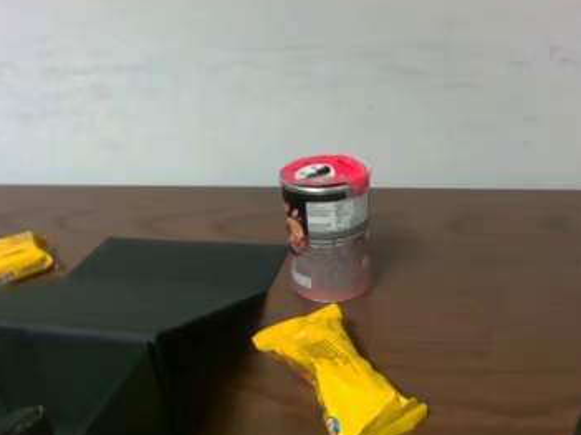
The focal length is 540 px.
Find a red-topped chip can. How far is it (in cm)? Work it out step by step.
Position in the image: (323, 179)
Endpoints: (286, 229), (365, 227)
Span in the image = sqrt((365 - 286)^2 + (229 - 227)^2) = 79 px
Physical span ≈ 6.1 cm
Distance from the camera = focal length * physical span / span in the image = 540 * 6.1 / 79 = 41.7 cm
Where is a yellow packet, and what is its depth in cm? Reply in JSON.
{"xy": [368, 415], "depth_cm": 29.4}
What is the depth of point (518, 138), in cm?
57.8
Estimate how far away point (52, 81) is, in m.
0.69
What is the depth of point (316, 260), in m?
0.41
